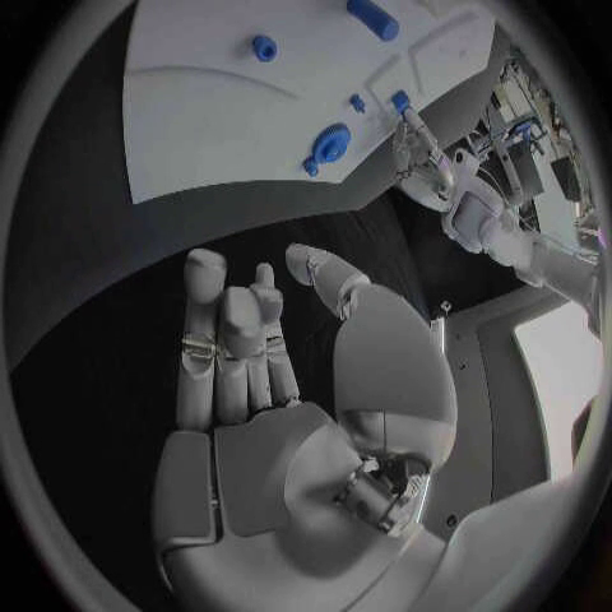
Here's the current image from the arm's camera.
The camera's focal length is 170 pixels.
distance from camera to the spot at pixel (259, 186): 240 mm
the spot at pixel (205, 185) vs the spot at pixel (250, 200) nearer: the spot at pixel (205, 185)
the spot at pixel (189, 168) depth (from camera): 126 mm
